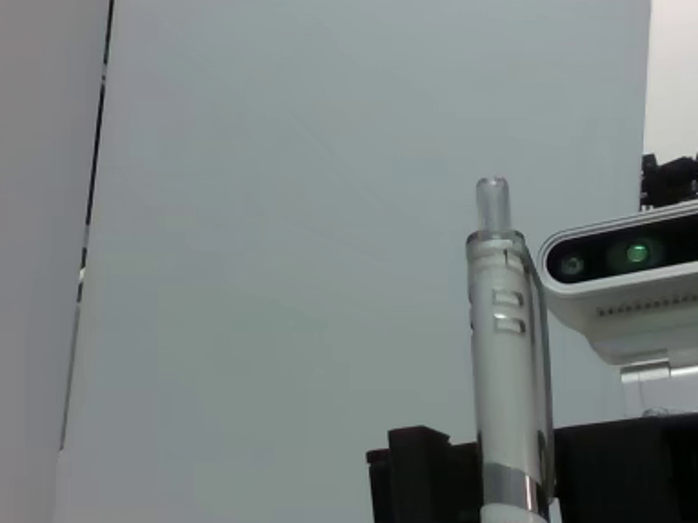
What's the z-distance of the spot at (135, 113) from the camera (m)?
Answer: 0.823 meters.
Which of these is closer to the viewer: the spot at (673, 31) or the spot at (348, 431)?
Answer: The spot at (348, 431).
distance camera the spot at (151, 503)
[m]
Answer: 0.788 meters.
